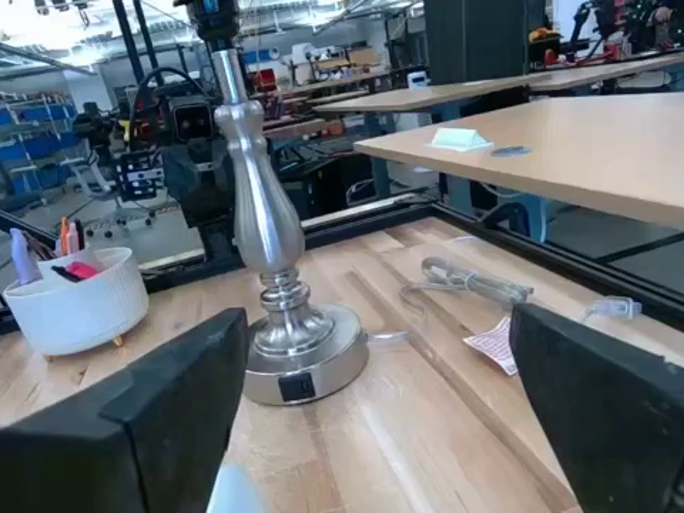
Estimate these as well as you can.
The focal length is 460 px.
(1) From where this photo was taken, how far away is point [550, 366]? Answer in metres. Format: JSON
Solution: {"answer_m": 0.091}
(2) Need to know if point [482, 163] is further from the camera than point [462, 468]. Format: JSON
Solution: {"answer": true}
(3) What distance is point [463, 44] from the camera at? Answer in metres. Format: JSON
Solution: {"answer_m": 2.480}
